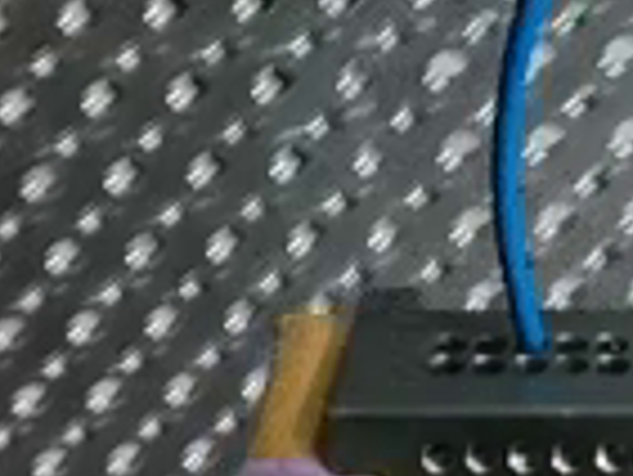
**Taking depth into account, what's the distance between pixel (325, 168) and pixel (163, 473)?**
Around 10.2 centimeters.

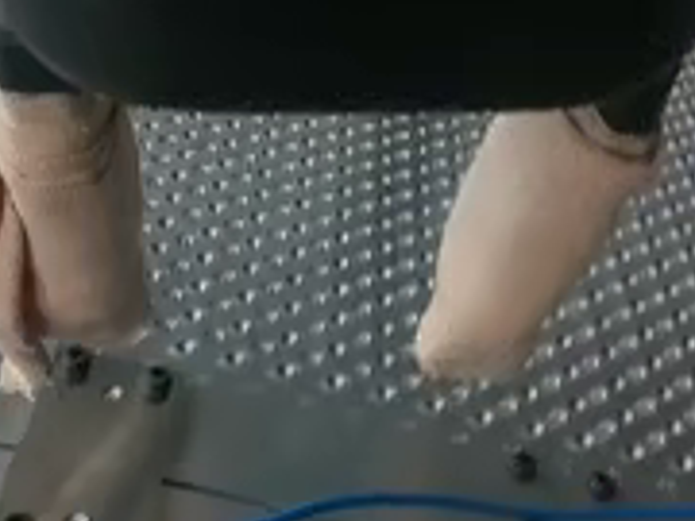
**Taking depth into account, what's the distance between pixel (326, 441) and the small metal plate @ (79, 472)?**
Around 9.4 centimeters.

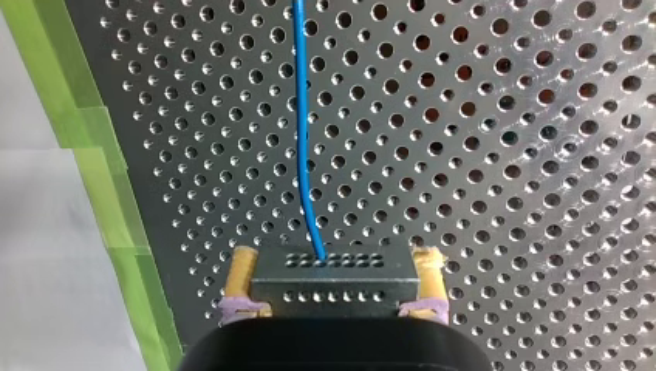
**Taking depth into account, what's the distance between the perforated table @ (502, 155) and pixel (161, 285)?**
Around 26.8 centimeters.

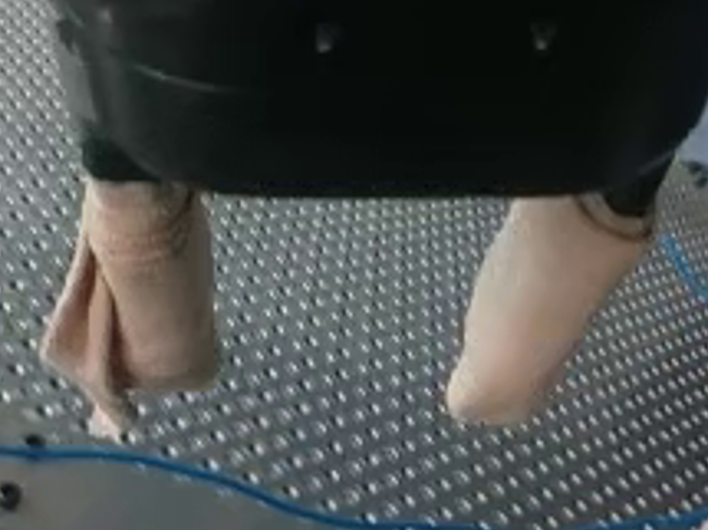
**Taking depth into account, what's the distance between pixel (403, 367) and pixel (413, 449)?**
Around 6.7 centimeters.

